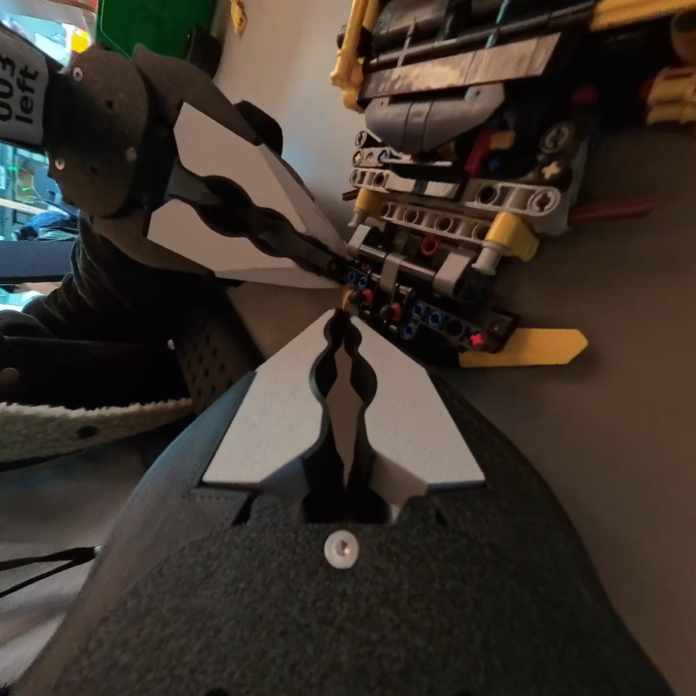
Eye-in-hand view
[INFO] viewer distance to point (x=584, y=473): 8.9 centimeters
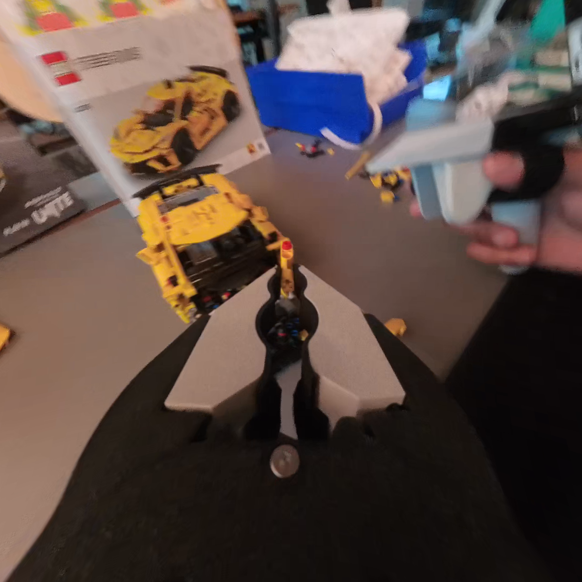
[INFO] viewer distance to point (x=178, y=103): 35.0 centimeters
